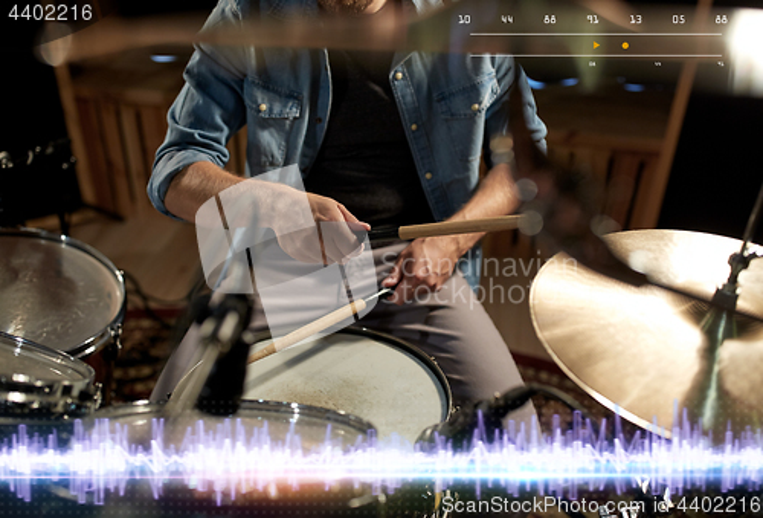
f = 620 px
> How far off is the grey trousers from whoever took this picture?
That's 1047 millimetres.
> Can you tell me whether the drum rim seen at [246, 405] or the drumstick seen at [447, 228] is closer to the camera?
That would be the drum rim.
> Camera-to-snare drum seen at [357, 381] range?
The depth is 880 millimetres.
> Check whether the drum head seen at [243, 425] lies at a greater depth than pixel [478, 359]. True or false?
false
